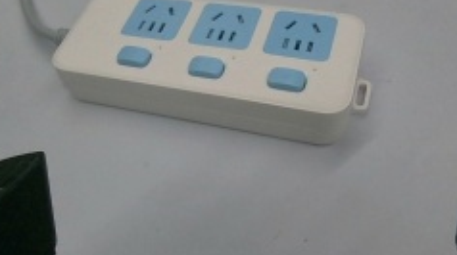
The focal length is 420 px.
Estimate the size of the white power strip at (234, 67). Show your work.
Real size ≈ 17.5 cm
Edges: (59, 49), (368, 82)
Size in pixels = sqrt((368 - 59)^2 + (82 - 49)^2) = 311 px
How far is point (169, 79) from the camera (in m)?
0.216
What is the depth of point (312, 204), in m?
0.201
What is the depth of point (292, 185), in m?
0.207
